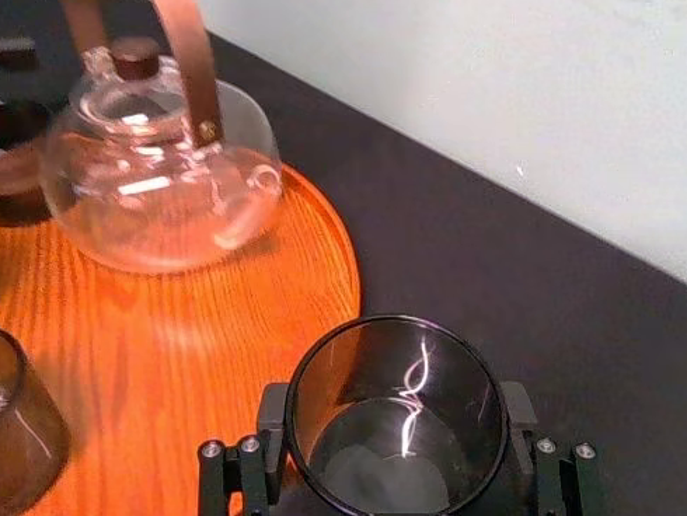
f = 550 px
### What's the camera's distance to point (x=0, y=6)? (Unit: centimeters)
67.9 cm

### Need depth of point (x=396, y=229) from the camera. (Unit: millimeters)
382 mm

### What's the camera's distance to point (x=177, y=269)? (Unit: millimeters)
329 mm

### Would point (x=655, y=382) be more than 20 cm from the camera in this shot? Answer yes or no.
yes

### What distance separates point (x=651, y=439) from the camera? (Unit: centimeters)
26.8 cm

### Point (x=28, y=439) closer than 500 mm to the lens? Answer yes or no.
yes

